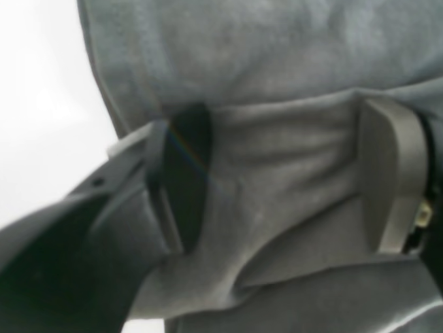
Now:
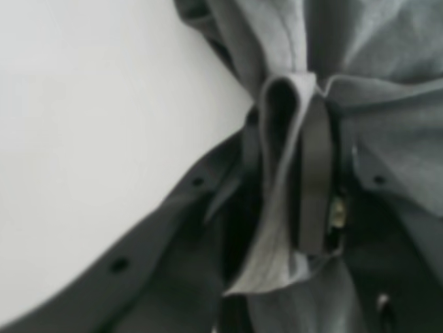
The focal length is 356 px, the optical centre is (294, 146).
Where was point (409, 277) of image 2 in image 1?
on the gripper
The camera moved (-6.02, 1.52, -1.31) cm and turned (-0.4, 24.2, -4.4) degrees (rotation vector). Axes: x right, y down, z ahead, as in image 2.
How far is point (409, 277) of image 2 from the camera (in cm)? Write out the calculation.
Same point in image 1: it moves with the camera, so can't triangulate
Depth by eye ≈ 6.5 cm
